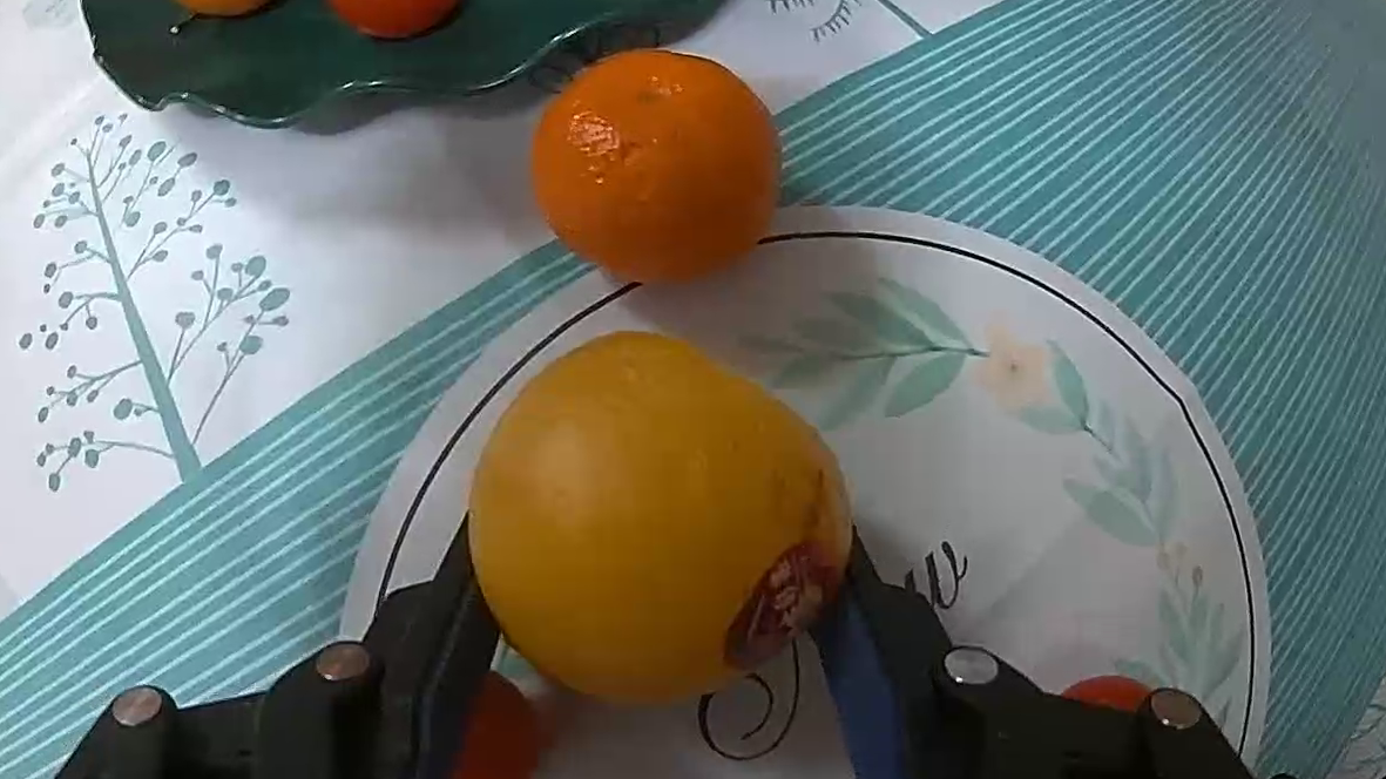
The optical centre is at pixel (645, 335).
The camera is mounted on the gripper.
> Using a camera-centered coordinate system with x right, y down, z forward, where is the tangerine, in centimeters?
(0.2, -3.0, 11.7)
